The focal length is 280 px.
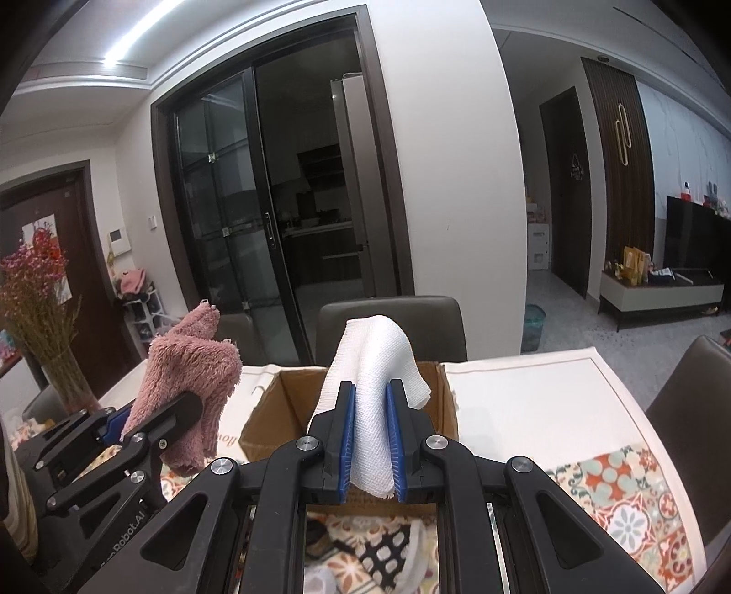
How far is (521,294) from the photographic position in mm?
1303

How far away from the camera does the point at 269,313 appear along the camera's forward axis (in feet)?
5.819

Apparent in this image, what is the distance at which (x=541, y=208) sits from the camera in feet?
9.500

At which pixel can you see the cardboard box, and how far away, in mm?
(283, 413), 378 mm

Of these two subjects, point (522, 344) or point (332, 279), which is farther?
point (332, 279)

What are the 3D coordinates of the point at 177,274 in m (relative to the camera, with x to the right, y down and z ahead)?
(-1.333, -0.277, 1.606)

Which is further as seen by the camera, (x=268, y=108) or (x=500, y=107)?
(x=268, y=108)

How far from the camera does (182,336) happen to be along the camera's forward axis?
13.0 centimetres

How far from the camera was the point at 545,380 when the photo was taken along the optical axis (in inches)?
18.52

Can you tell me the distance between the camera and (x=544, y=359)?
20.74 inches

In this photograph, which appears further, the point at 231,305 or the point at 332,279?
the point at 332,279

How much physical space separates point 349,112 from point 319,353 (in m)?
1.314

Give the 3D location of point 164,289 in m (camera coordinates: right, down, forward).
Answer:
(-1.524, -0.186, 1.685)

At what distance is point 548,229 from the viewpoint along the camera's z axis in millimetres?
2817

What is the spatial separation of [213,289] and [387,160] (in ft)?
4.716

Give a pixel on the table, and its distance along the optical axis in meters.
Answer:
[525, 402], 0.435 meters

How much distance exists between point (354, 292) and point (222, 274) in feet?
5.387

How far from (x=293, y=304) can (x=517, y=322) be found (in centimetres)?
129.1

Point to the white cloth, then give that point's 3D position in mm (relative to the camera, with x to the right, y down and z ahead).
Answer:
(372, 366), at (1, 24, 130)

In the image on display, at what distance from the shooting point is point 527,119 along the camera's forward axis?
8.086 feet
